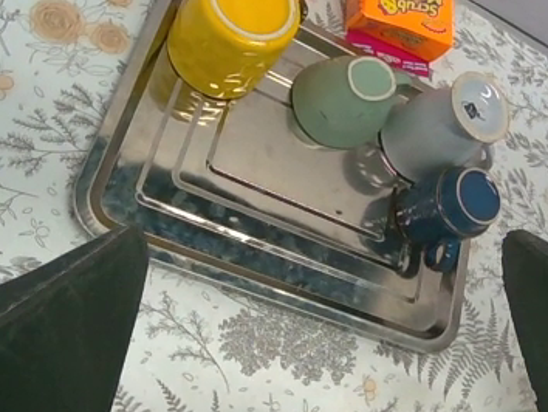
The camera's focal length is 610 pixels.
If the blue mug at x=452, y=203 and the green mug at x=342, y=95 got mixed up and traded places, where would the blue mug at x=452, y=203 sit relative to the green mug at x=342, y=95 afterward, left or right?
Left
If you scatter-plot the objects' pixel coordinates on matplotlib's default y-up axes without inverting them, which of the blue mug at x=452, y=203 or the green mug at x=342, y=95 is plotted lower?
The green mug
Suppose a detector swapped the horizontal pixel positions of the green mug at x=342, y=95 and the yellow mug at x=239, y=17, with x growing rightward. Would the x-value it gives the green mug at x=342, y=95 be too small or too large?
Too small
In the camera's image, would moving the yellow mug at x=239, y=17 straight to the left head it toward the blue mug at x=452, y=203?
No
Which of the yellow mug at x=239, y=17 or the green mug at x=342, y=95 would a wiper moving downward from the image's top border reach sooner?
The yellow mug
